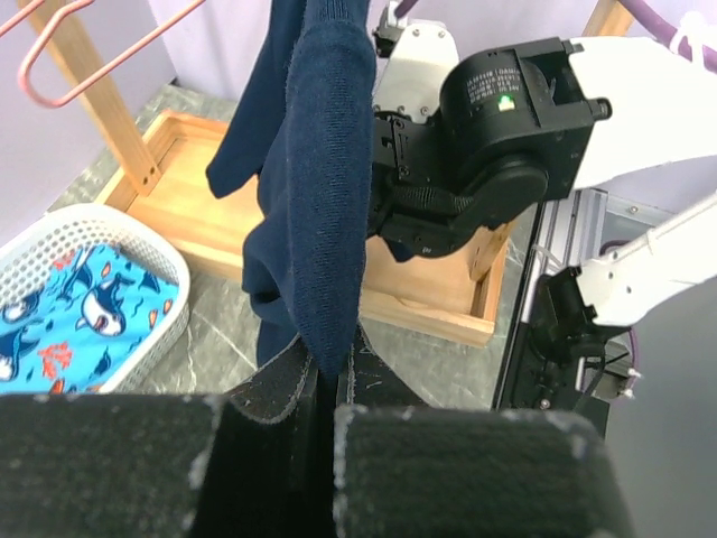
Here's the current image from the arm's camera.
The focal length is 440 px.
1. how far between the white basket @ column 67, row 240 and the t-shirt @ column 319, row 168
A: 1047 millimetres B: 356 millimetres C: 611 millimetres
C: 611 millimetres
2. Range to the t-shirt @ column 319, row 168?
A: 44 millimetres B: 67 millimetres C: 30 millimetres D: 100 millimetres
D: 100 millimetres
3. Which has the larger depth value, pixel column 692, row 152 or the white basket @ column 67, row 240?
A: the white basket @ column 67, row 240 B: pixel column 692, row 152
A: the white basket @ column 67, row 240
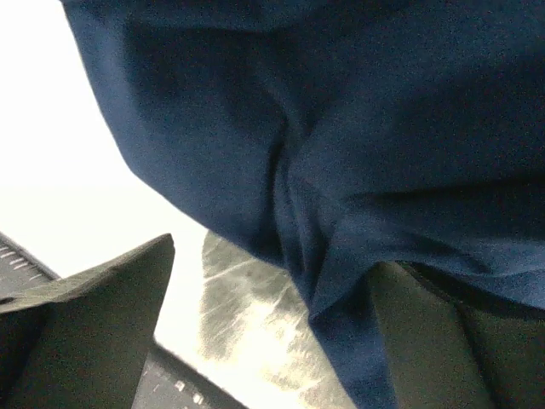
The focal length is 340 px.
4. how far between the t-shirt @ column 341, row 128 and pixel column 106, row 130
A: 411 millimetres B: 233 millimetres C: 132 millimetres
C: 132 millimetres
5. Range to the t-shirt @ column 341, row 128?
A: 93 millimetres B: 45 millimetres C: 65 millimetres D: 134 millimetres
D: 134 millimetres
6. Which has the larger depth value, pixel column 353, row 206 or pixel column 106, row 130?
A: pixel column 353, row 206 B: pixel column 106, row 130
B: pixel column 106, row 130
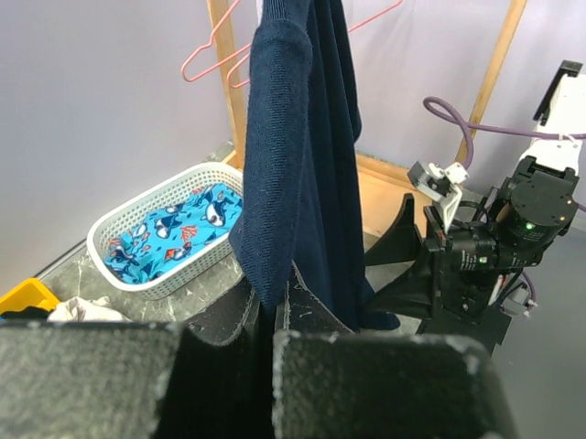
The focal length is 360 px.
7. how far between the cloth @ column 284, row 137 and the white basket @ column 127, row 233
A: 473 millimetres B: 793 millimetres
B: 793 millimetres
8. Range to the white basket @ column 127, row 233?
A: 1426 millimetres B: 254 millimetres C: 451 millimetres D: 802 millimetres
D: 802 millimetres
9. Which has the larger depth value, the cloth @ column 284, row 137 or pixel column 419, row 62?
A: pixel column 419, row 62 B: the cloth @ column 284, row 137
A: pixel column 419, row 62
